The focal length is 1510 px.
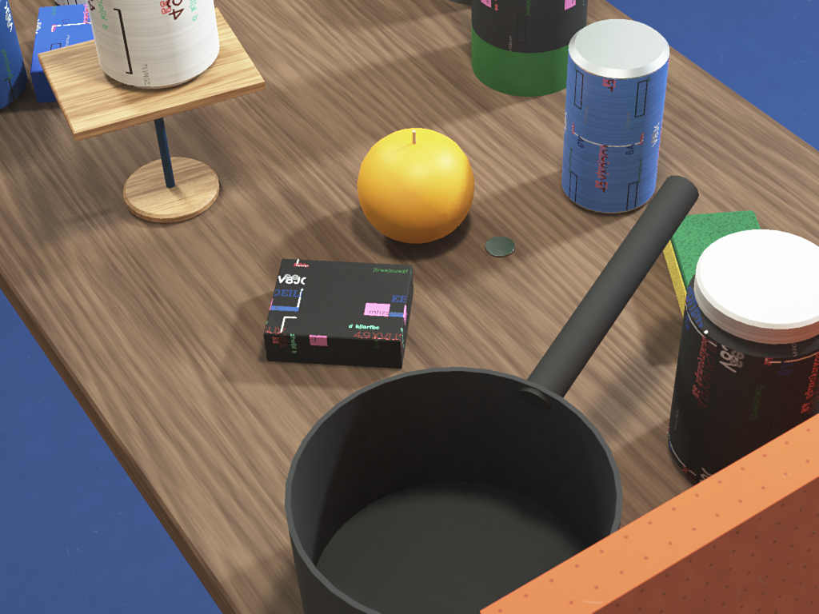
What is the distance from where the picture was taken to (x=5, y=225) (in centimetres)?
106.5

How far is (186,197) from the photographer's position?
3.507 ft

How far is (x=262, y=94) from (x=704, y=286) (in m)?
0.484

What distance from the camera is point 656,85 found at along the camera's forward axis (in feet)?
3.228

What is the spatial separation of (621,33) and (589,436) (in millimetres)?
327

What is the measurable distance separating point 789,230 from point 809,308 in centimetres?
26.5

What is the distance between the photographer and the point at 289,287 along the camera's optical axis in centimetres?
97.3

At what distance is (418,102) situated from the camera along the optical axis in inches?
45.44

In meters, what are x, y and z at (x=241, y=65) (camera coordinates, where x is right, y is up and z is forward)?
(-0.112, 0.161, 1.006)

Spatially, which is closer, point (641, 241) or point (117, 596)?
point (641, 241)

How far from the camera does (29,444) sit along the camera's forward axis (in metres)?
2.177

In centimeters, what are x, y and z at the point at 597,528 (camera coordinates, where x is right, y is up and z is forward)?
(10.2, -12.0, 81.4)

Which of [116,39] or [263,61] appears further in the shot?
[263,61]

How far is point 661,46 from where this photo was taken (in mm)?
986

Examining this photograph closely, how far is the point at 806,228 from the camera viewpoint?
1037mm

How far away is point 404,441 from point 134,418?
0.184m

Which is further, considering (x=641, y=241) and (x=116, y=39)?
(x=116, y=39)
